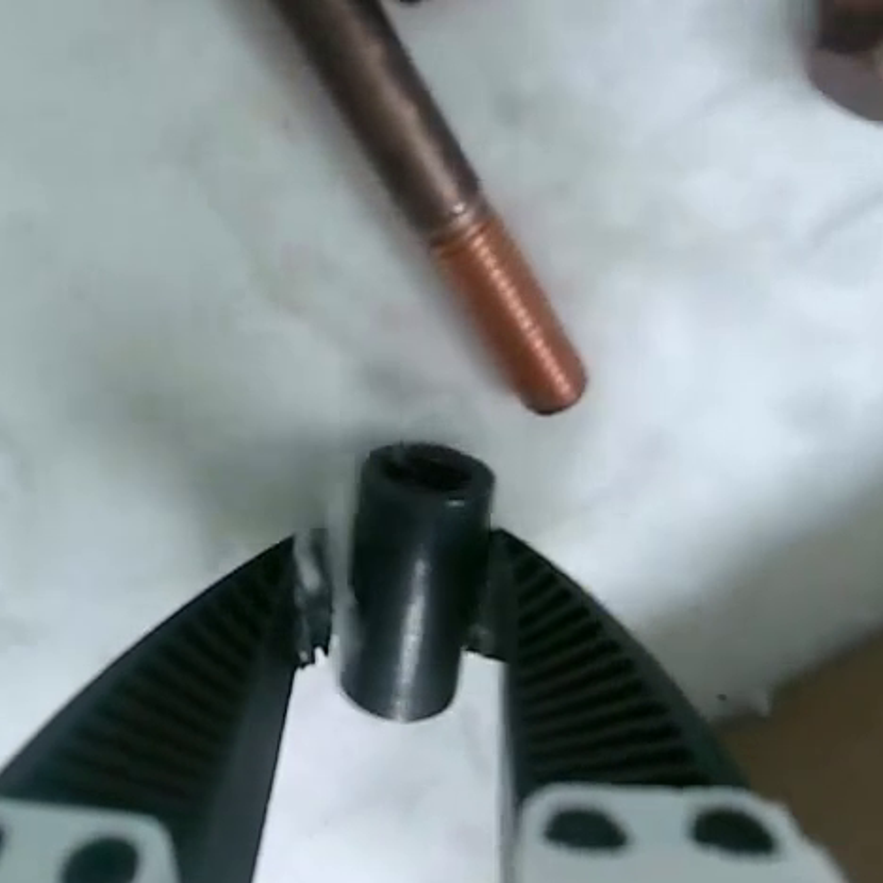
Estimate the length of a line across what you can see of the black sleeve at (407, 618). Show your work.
Real span ~ 4.1 cm
Edges: (389, 720), (438, 445)
Span in the image = sqrt((438 - 389)**2 + (720 - 445)**2) = 279 px
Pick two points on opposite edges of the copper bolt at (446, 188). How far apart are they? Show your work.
Real span ~ 1.1 cm
Edges: (403, 214), (475, 172)
Span in the image = sqrt((475 - 403)**2 + (214 - 172)**2) = 83 px
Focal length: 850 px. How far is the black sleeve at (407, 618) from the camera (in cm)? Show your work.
Depth = focal length * real span / span in the image = 850 * 4.1 / 279 = 12.5 cm
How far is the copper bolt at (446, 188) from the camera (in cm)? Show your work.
Depth = focal length * real span / span in the image = 850 * 1.1 / 83 = 11.3 cm
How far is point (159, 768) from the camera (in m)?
0.09
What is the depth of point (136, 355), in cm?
12.4
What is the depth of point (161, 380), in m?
0.13
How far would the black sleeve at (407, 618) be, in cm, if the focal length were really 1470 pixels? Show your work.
Depth = focal length * real span / span in the image = 1470 * 4.1 / 279 = 21.6 cm
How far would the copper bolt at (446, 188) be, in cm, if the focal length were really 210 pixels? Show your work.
Depth = focal length * real span / span in the image = 210 * 1.1 / 83 = 2.8 cm
